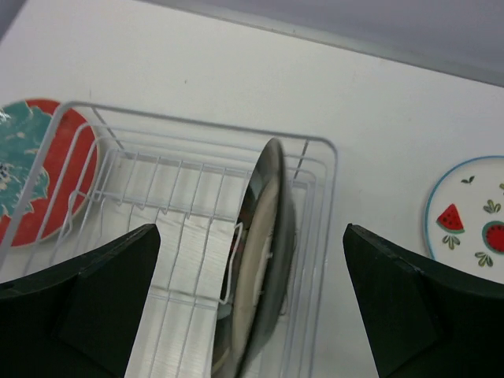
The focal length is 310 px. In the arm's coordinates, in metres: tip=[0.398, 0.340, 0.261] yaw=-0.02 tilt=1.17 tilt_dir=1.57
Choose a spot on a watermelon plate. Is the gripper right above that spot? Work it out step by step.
Watermelon plate: pixel (472, 220)
Spot straight below the gripper: (261, 266)
Offset right in the picture ≈ 0.266 m
Offset up in the picture ≈ 0.053 m
Picture right, in the arm's axes = (cos(yaw), sin(yaw)) = (cos(-0.02), sin(-0.02)) = (1.000, -0.020)
Picture up, in the arm's axes = (-sin(yaw), cos(yaw)) = (0.020, 1.000)
Move = offset right × picture right + offset up × picture up = 0.266 × (1.000, -0.020) + 0.053 × (0.020, 1.000) = (0.267, 0.048) m
Goal = tip + move = (0.398, 0.340) + (0.267, 0.048) = (0.665, 0.388) m
Length of the move = √(0.267² + 0.048²) = 0.271 m
Lined up (within 0.02 m)? 0.271 ≥ 0.02, so no
